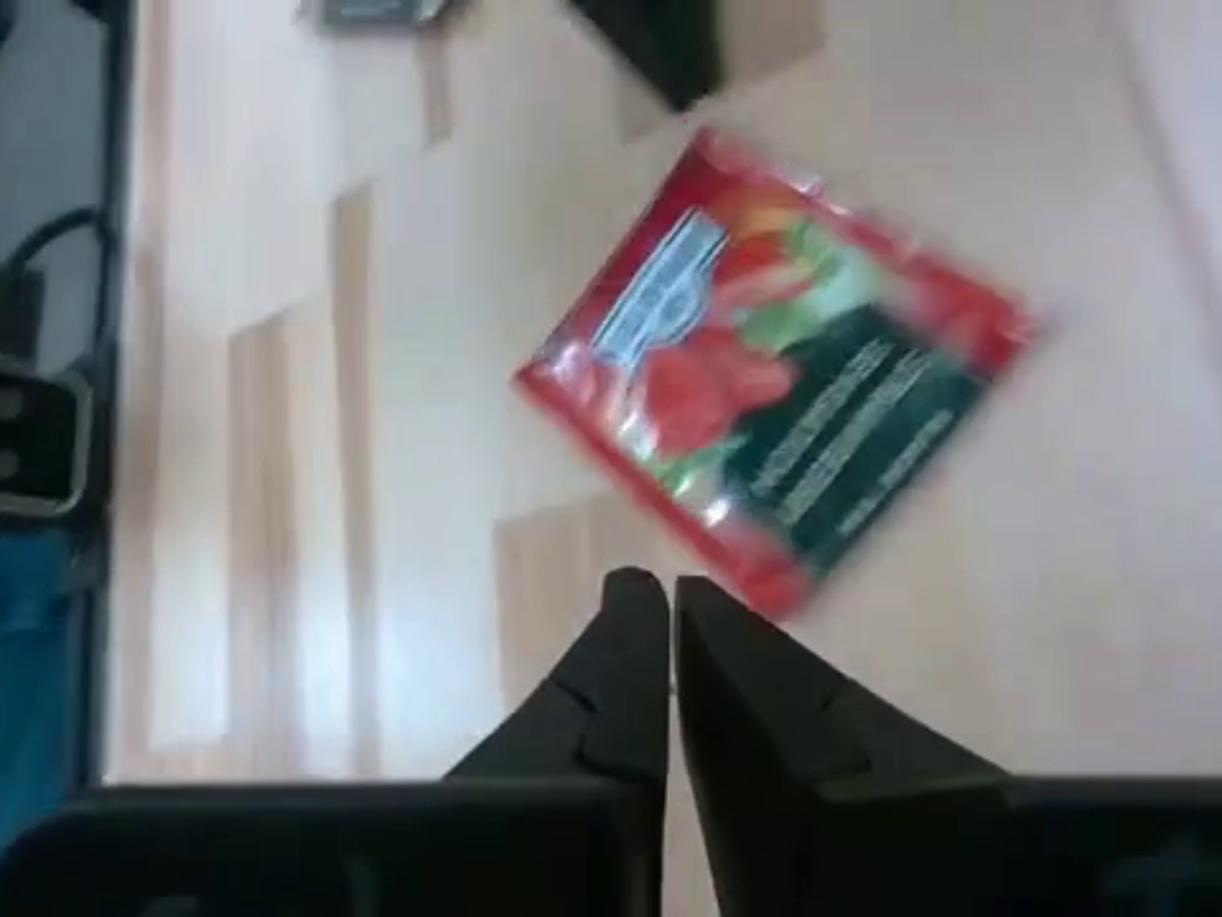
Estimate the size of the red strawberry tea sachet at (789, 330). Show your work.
Physical span: about 6.7 cm
Endpoints: (646, 510), (878, 220)
Apparent span = sqrt((878 - 646)^2 + (510 - 220)^2) = 371 px
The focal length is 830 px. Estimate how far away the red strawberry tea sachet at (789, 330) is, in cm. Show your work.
Depth = focal length * physical span / apparent span = 830 * 6.7 / 371 = 15.0 cm
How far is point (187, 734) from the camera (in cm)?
21.4
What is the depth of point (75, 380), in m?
0.249
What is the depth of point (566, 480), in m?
0.169
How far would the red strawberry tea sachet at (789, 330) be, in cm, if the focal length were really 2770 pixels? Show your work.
Depth = focal length * physical span / apparent span = 2770 * 6.7 / 371 = 50.0 cm
